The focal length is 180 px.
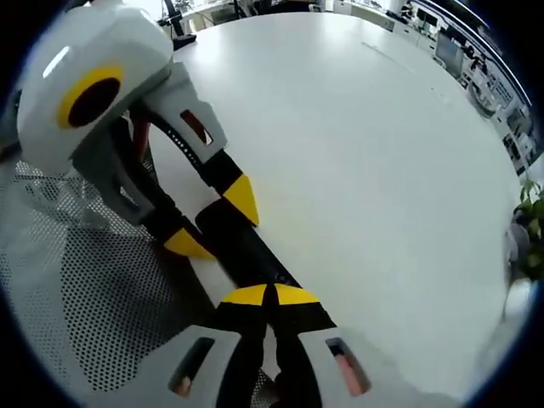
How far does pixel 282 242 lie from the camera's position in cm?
15.5

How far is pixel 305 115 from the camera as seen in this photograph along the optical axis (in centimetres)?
20.3

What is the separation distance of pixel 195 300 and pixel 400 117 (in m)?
0.362

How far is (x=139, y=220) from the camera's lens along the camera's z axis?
9.8cm

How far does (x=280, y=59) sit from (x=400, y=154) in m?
0.272

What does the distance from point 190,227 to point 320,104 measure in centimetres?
21.5

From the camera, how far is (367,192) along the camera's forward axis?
6.56 inches

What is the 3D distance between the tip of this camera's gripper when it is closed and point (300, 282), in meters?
0.024

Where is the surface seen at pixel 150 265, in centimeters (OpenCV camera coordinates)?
(-11.7, 6.1, 13.8)

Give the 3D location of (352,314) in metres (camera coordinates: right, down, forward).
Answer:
(0.075, 0.102, 0.129)

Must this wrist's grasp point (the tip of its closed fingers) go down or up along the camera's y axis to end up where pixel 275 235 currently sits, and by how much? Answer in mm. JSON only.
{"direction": "up", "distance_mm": 27}

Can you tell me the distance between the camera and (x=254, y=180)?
0.176 meters

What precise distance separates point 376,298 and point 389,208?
9.4cm

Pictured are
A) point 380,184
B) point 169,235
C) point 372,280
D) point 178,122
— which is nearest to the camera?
point 178,122

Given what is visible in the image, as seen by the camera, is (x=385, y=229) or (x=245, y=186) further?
(x=385, y=229)

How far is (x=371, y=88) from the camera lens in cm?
22.6

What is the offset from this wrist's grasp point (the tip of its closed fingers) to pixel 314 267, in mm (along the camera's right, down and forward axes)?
(27, 1, 19)

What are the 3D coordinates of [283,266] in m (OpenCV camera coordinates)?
(0.010, 0.053, 0.144)

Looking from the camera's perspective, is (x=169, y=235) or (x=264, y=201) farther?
(x=264, y=201)

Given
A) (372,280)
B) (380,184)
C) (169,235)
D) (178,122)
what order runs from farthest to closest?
(380,184), (372,280), (169,235), (178,122)

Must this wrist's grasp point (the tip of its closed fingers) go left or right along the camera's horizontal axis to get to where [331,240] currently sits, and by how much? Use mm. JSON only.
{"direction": "right", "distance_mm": 43}

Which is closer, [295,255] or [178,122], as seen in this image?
[178,122]

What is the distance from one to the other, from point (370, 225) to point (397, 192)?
0.189 feet

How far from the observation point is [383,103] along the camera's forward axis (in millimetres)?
213

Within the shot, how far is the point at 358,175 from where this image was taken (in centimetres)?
17.3

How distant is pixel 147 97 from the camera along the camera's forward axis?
2.54 inches

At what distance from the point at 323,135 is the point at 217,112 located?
142mm
